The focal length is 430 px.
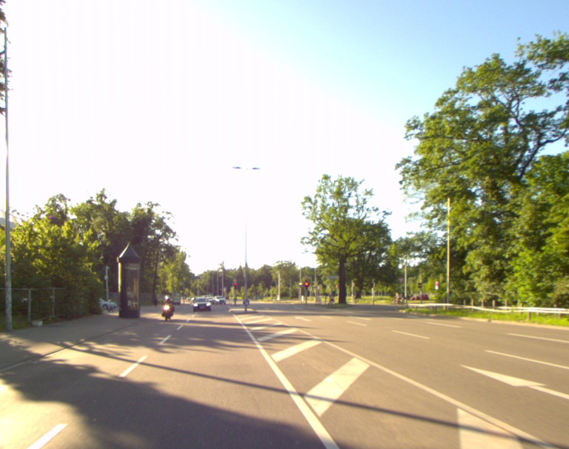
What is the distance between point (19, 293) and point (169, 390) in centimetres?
2002

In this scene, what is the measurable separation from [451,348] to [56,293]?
74.9ft

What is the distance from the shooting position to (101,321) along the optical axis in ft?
82.3

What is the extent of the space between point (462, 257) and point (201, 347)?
35.7 meters

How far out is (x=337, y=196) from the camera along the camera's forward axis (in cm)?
5672

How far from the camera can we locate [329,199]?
59.9 meters

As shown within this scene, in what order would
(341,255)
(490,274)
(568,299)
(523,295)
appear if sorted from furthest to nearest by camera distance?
1. (341,255)
2. (490,274)
3. (523,295)
4. (568,299)

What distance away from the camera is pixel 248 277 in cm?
5684

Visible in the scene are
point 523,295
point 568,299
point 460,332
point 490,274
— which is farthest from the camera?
point 490,274

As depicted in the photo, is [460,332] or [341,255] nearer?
[460,332]

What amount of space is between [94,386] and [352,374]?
5.09m

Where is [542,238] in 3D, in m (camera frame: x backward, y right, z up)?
(-35.34, 18.84, -1.41)

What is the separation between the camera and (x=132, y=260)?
29.4m

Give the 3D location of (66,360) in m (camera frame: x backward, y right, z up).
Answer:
(-10.56, -5.98, -3.66)

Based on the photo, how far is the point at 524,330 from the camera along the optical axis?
58.8 feet

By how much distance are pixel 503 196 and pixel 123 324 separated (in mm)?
32317

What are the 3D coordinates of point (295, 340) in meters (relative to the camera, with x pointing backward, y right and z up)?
(-14.49, 0.32, -3.98)

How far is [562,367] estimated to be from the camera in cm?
936

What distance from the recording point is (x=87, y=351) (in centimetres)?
1250

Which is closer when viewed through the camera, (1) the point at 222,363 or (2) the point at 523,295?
(1) the point at 222,363

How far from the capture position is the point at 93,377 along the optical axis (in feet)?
27.0

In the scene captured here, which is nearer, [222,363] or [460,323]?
[222,363]

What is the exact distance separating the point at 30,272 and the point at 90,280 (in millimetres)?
5364
